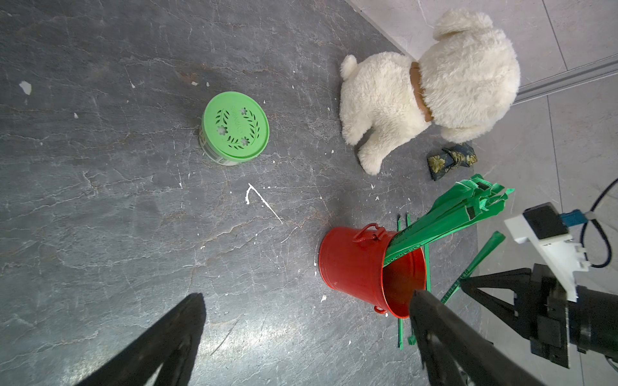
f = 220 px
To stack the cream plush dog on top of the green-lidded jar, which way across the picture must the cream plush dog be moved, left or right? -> left
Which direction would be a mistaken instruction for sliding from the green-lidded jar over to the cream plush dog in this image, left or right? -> left
